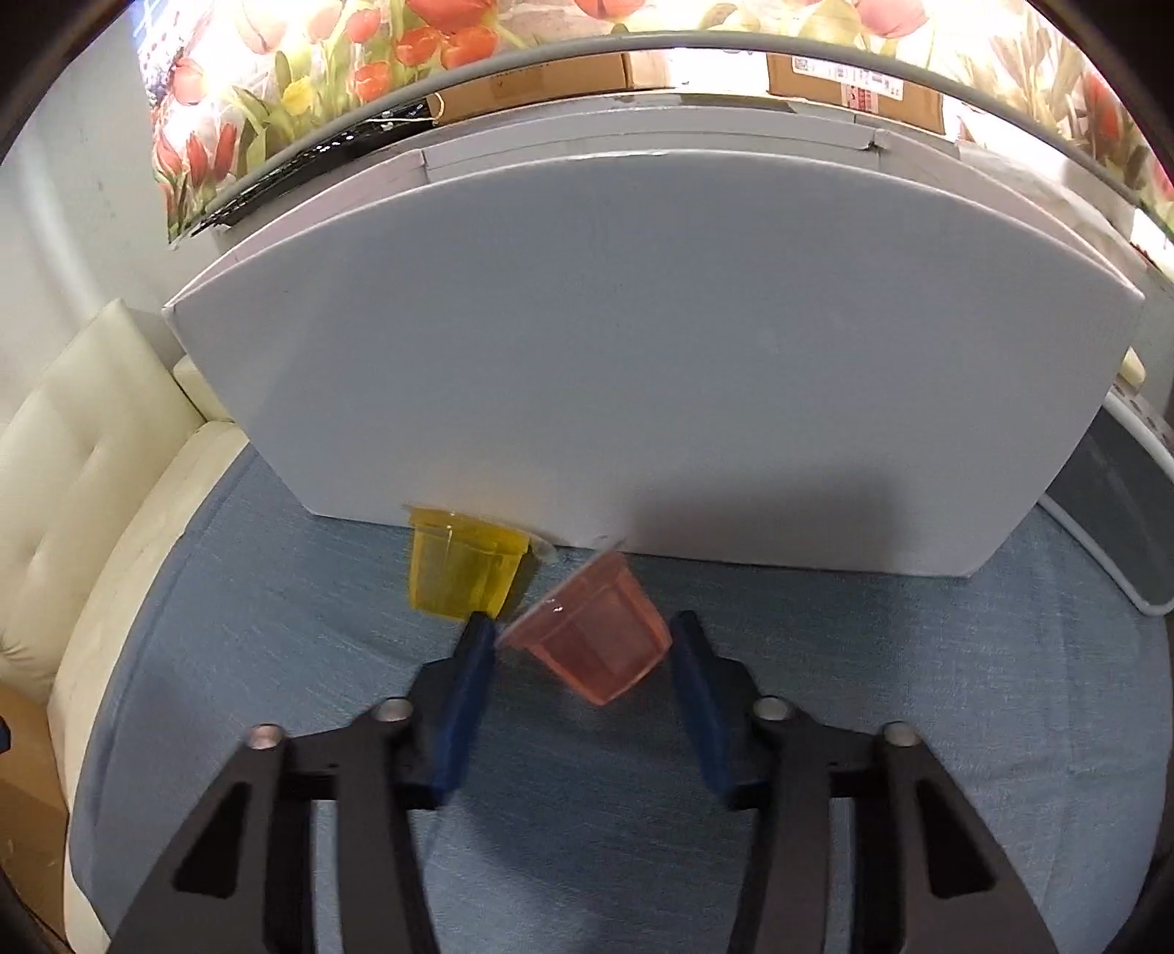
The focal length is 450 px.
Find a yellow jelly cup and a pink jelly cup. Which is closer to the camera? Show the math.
Yellow jelly cup: at (463, 569), depth ≈ 13.4 cm
Pink jelly cup: at (596, 639), depth ≈ 10.9 cm
Comparison: 10.9 < 13.4
Closer: pink jelly cup
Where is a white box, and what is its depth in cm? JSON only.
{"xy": [661, 368], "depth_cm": 8.4}
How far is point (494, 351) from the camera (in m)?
0.088
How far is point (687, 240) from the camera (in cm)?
6.2
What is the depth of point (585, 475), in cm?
11.6
